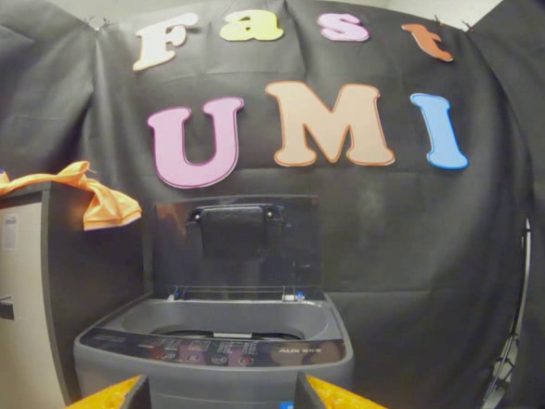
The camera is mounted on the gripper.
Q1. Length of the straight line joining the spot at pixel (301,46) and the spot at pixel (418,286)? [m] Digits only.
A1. 0.890

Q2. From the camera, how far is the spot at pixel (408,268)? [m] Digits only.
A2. 0.747

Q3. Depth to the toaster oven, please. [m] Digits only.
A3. can't see any toaster oven

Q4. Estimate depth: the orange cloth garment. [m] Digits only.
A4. 0.428

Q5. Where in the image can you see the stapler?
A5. not in this picture

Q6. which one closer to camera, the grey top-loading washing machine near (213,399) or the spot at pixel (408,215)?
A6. grey top-loading washing machine near (213,399)

